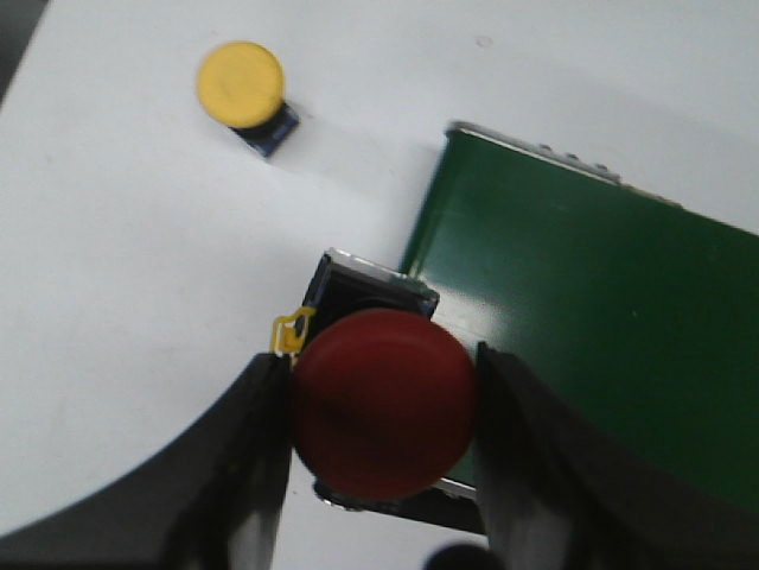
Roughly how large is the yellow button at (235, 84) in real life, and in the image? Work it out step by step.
True span ≈ 3.7 cm
Endpoints: (197, 84), (284, 84)
Span in pixels = 284 − 197 = 87 px
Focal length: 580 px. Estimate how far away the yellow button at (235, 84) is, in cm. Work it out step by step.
Distance = focal length × true span / span in pixels = 580 × 3.7 / 87 = 24.7 cm
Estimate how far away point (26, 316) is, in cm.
31.4
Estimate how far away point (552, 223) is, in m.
0.263
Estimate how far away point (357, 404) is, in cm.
11.1
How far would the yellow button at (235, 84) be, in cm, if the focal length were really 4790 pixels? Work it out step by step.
Distance = focal length × true span / span in pixels = 4790 × 3.7 / 87 = 203.7 cm
